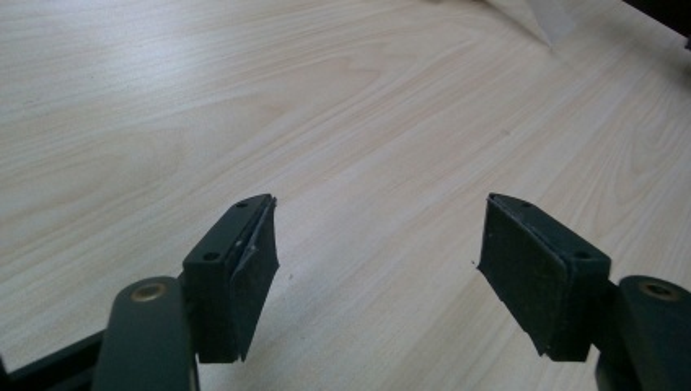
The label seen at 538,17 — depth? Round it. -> About 35 centimetres.
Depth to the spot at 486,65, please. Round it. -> About 28 centimetres.
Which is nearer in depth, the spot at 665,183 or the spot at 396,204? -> The spot at 396,204.
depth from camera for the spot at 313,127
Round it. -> About 20 centimetres.
